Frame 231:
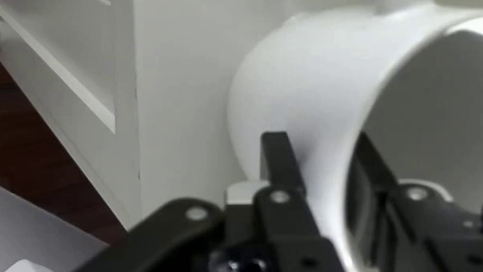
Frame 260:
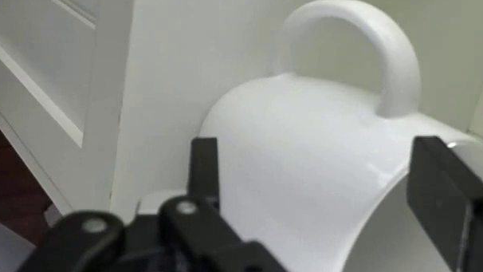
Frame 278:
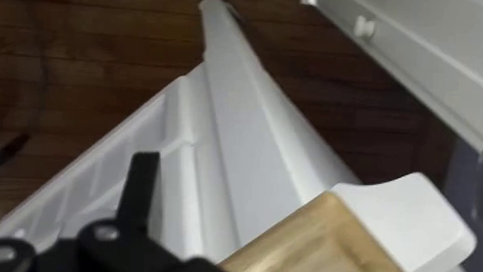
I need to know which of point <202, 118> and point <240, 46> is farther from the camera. point <240, 46>
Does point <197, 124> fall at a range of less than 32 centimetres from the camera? Nope.
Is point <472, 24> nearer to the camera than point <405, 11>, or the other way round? point <472, 24>
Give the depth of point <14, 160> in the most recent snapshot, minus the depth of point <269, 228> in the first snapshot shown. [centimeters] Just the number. 118.3
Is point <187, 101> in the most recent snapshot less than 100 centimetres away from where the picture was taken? Yep.
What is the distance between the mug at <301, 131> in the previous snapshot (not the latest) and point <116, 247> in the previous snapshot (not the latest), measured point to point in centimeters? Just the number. 14.1
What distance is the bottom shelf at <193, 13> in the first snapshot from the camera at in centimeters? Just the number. 23.5
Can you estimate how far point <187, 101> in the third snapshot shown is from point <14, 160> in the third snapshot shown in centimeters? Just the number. 74.3
